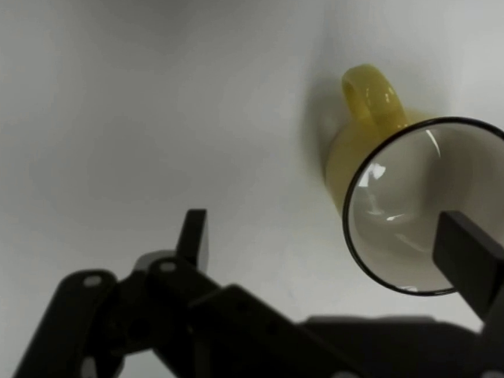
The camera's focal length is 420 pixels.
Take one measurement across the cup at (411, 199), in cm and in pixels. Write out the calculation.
Real span ≈ 8.8 cm
Edges: (373, 278), (453, 116)
Span in the image = √((453 − 373)² + (278 − 116)²) = 181 px
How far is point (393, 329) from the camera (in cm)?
9.4
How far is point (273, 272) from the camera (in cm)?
32.6
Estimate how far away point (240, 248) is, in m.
0.320
